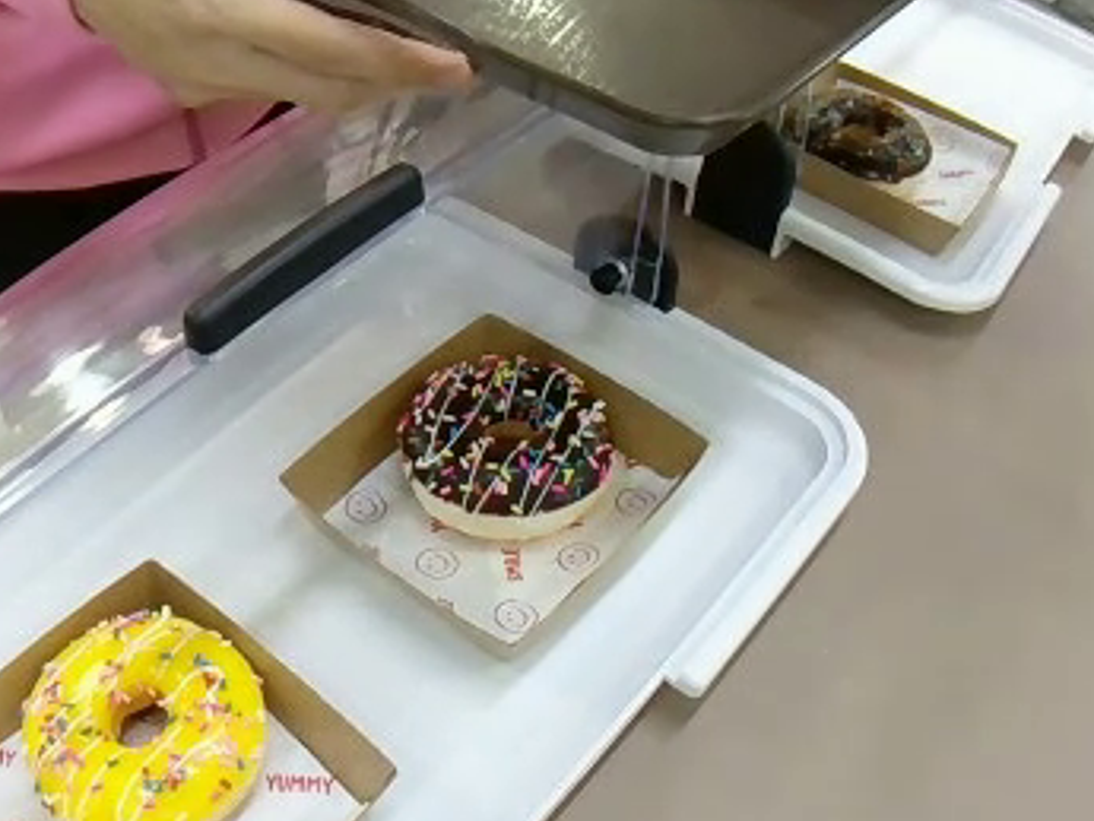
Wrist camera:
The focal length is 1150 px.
Question: A person facing the same way as the camera: which side of the sprinkled donut @ [502, 432] is the yellow donut @ [156, 790] on for them, right or left?
(A) left
(B) right
Answer: (A)

Question: In the camera's view, should the gripper head left or right to get from the yellow donut @ [156, 790] to the sprinkled donut @ [502, 432]?
(A) right
(B) left
Answer: (A)

